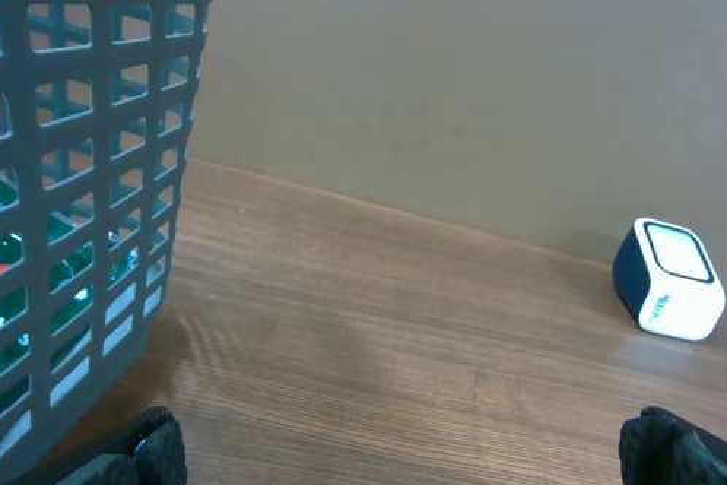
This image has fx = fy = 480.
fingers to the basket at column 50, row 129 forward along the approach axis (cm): 9.3
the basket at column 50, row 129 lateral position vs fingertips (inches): 4.8 left
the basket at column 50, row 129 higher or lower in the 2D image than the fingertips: higher
